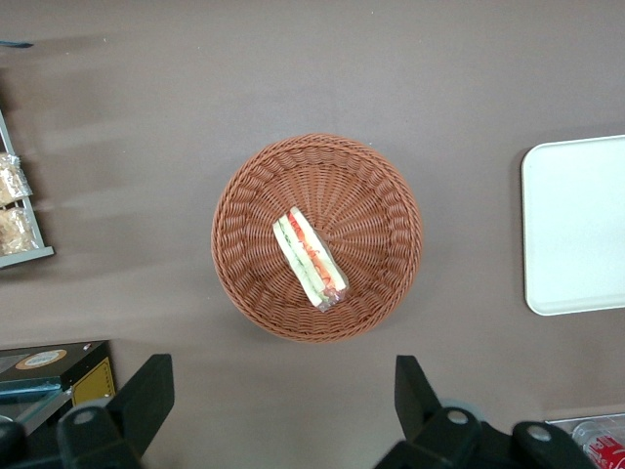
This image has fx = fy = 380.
the round reddish-brown wicker basket width: 29.4 cm
sensor-to-round reddish-brown wicker basket distance: 57.0 cm
nearer to lens (the cream tray / the sandwich): The sandwich
